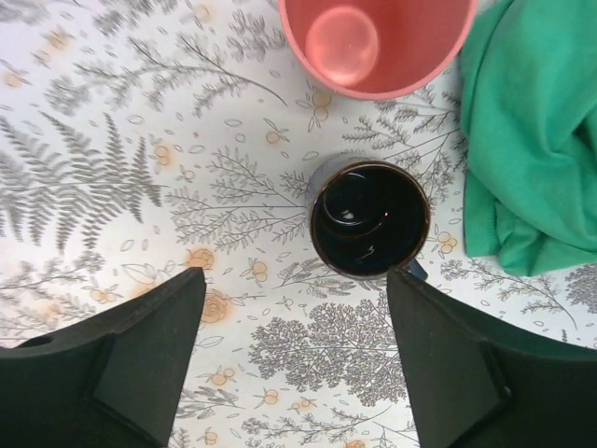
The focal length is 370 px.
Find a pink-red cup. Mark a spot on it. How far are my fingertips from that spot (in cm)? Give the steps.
Where the fingertips would meet: pixel (295, 275), depth ≈ 14.9 cm
Pink-red cup: pixel (369, 49), depth ≈ 23.9 cm
Ahead = object depth − fingertip depth = 23.9 − 14.9 = 9.0 cm
Right of the fingertips ≈ 4.8 cm
Down from the fingertips ≈ -13.7 cm
Straight-line distance = √(ahead² + right² + down²) = √(9.0² + 4.8² + (-13.7)²) = 17.1 cm
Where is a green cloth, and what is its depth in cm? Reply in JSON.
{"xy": [529, 51], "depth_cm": 19.6}
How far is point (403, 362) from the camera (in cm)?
12.9
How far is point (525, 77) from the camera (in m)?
0.200
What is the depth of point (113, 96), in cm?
24.5
